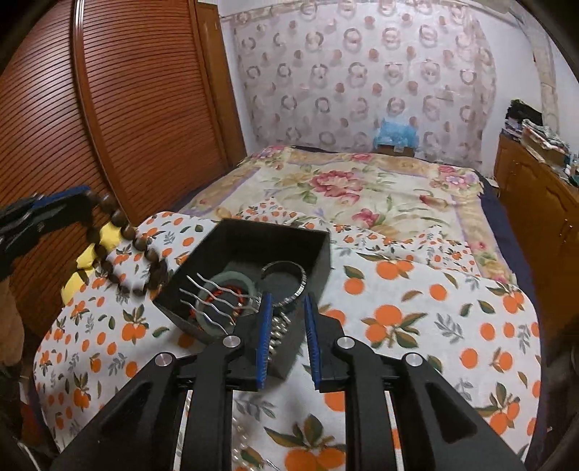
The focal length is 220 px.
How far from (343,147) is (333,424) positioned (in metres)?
2.081

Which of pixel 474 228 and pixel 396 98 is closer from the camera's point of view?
pixel 474 228

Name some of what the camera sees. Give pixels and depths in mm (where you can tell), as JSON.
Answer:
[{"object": "bracelet", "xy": [123, 232]}, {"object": "pearl strand", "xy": [242, 435]}, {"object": "orange-print cloth", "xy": [416, 326], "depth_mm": 175}, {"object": "green bangle", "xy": [236, 277]}, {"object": "silver chain", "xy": [277, 335]}, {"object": "silver bangle", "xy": [293, 286]}]

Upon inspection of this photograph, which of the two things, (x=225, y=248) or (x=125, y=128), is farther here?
(x=125, y=128)

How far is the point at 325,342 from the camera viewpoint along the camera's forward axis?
3.21 inches

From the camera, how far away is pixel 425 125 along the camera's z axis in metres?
1.402

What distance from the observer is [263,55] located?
58.93 inches

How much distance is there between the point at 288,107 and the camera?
180.1 cm

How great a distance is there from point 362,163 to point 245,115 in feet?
4.884

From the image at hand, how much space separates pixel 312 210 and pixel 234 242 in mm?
612

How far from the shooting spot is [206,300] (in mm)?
226

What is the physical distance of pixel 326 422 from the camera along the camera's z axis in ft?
0.427

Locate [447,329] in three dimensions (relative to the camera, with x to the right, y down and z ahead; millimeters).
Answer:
(152, 82, 162)

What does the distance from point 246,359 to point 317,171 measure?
3.798ft

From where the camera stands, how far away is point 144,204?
0.839 m

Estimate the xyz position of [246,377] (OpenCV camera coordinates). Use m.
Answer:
(-0.014, 0.045, 0.065)

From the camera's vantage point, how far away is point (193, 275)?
22.0 cm

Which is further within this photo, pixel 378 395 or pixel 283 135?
pixel 283 135
